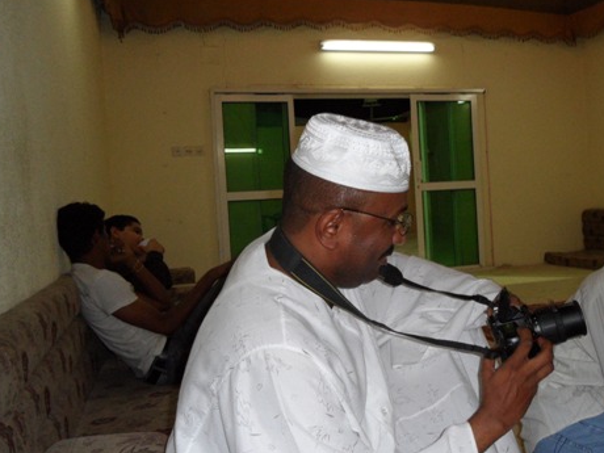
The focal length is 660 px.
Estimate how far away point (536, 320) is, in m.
1.070
